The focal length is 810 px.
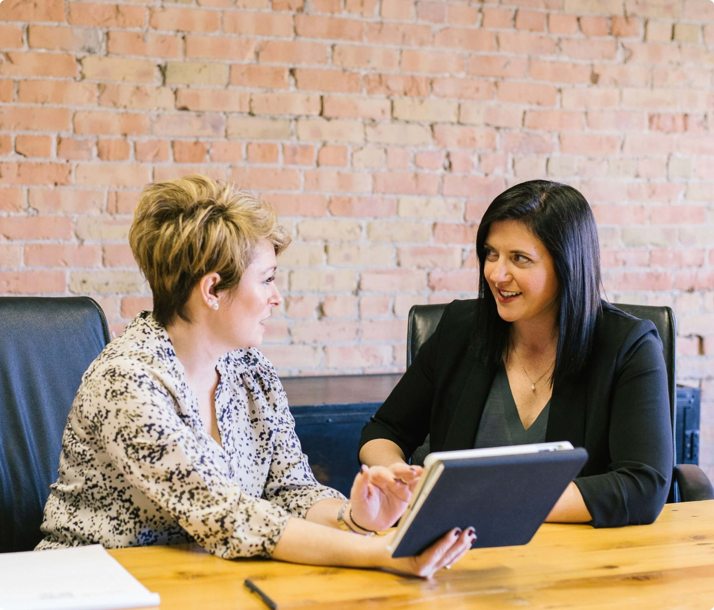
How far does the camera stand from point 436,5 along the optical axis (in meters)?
2.65

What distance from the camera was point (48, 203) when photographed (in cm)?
240

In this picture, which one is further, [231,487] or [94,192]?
[94,192]

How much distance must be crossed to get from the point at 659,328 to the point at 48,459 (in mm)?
1387

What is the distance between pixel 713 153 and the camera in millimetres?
2926

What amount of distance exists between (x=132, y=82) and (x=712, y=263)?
6.89 ft

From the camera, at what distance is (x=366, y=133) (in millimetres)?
2623

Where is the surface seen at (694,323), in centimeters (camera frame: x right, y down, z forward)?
(122, 7, 292)

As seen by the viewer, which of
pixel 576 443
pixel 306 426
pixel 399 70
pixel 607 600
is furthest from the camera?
pixel 399 70

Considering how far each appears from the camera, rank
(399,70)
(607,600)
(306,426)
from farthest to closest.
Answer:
(399,70), (306,426), (607,600)

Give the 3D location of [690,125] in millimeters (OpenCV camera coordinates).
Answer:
(1198, -643, 2900)

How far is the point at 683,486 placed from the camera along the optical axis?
5.68ft

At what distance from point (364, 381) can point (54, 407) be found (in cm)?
112

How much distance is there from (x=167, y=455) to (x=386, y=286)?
157 centimetres

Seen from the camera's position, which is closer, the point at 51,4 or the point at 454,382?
the point at 454,382

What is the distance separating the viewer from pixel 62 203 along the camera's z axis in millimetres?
2412

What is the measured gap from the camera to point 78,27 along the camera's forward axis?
238cm

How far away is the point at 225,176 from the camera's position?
2.52 meters

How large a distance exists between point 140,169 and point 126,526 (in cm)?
143

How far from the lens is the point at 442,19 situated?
2666mm

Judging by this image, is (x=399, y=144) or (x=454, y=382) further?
(x=399, y=144)

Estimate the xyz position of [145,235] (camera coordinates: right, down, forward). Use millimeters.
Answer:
(-354, -116, 1352)

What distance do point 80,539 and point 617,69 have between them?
2.37 meters
